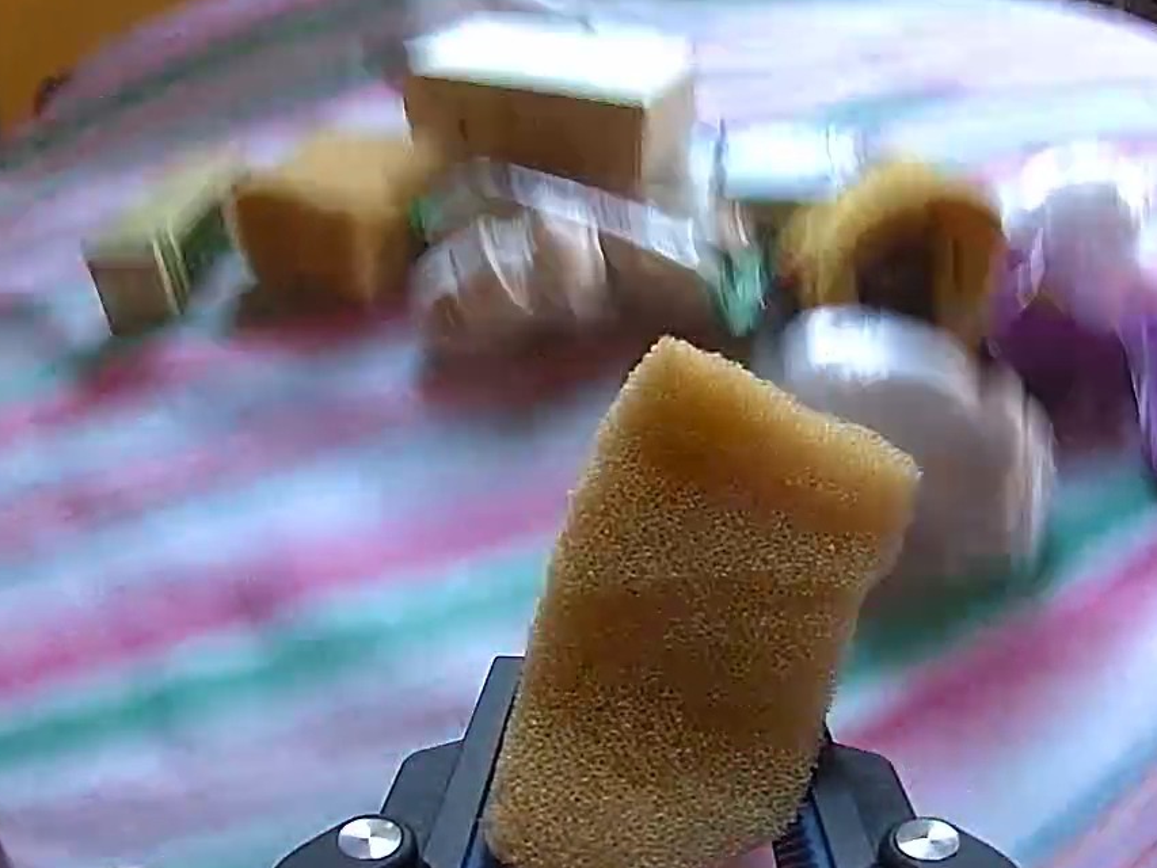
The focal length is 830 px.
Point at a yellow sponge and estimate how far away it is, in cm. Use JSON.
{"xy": [727, 537], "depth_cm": 8.5}
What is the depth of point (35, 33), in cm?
62.5
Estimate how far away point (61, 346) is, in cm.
23.2
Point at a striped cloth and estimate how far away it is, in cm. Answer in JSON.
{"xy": [229, 562], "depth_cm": 17.4}
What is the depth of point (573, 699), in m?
0.086
